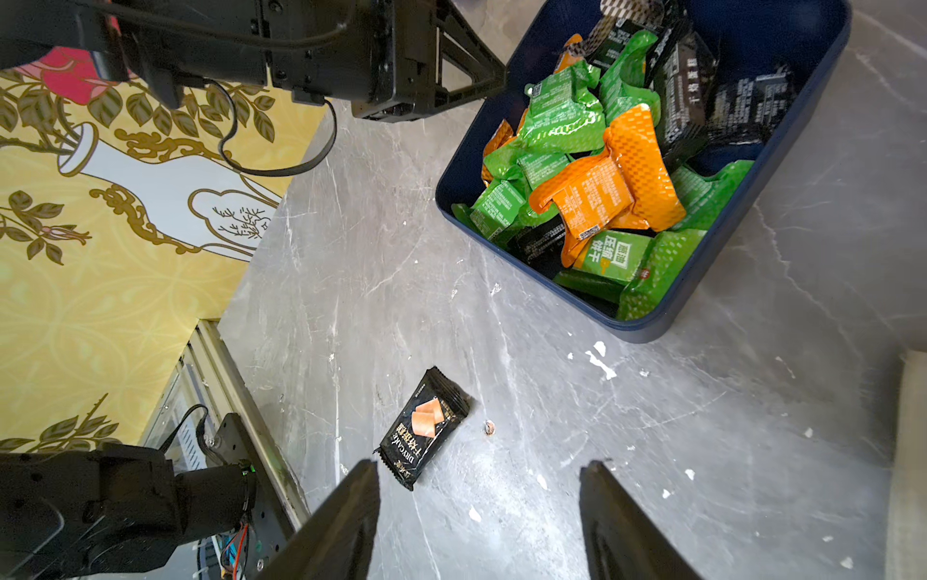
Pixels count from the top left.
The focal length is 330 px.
Input: If I want to set a napkin beside the black packet at (x=407, y=450) on the side away from the green packet at (x=671, y=250), which side of the black packet at (x=407, y=450) is that in the image, right or left?
Output: left
Input: Does a tool sliding straight from the black packet at (x=407, y=450) to the orange packet at (x=632, y=148) move toward the image's left edge?
Output: no
Input: Would the NumPy slice img[:, img.shape[1] // 2:] include the orange packet at (x=632, y=148)?
Output: yes
